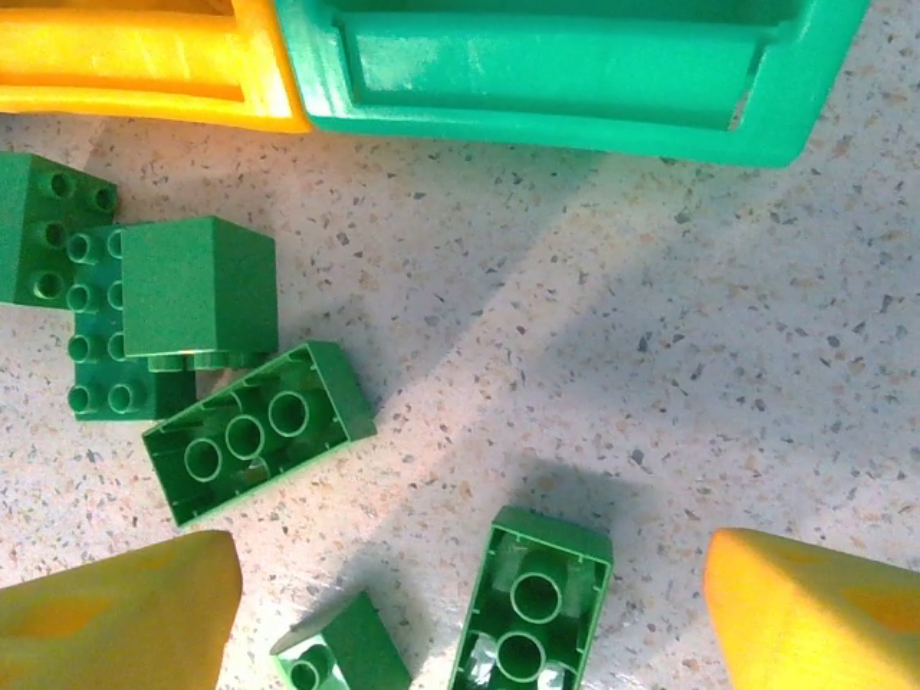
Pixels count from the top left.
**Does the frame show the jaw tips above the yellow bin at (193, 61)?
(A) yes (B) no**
(B)

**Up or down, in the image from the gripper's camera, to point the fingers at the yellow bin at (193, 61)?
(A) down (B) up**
(B)

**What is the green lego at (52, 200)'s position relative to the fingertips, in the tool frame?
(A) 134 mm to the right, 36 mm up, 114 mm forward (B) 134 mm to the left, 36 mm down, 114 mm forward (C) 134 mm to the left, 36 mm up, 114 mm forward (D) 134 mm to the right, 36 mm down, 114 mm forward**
(C)

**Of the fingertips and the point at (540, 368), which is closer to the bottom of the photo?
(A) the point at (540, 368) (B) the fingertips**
(B)

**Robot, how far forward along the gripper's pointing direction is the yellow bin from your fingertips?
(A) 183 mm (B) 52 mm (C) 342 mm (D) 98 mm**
(D)

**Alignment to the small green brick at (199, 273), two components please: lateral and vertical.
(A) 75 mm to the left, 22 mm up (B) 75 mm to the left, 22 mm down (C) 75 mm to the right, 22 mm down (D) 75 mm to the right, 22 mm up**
(A)

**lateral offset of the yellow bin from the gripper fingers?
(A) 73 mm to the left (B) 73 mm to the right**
(A)

